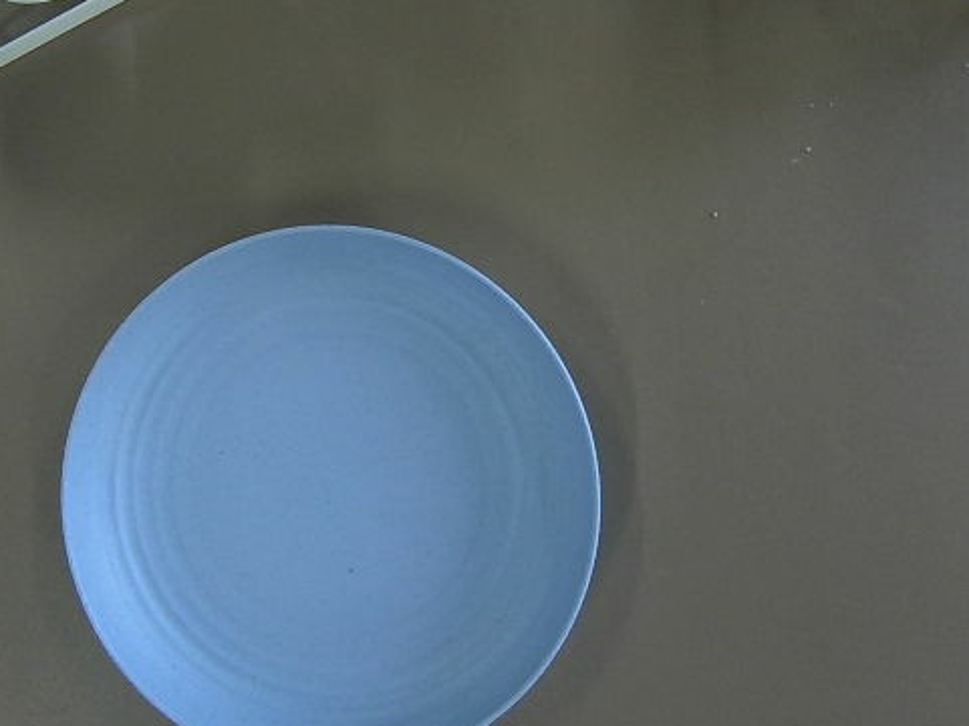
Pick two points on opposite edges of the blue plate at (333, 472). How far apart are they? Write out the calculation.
Actual size: about 22.4 cm
Opposite edges: (63, 482), (597, 482)
Apparent size = 597 - 63 = 534 px
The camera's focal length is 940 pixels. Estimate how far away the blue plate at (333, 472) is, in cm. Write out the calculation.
Depth = focal length * actual size / apparent size = 940 * 22.4 / 534 = 39.4 cm
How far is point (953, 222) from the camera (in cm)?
40.2
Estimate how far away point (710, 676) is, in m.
0.399
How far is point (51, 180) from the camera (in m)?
0.432
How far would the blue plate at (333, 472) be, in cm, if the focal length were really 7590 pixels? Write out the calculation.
Depth = focal length * actual size / apparent size = 7590 * 22.4 / 534 = 318.4 cm
